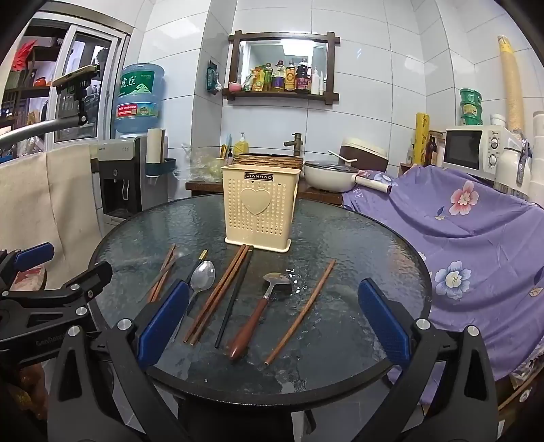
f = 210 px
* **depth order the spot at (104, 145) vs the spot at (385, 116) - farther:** the spot at (385, 116)
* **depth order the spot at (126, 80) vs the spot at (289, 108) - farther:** the spot at (289, 108)
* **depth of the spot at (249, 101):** 125.7 cm
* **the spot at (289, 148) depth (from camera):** 132.4 cm
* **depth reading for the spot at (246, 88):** 114.9 cm
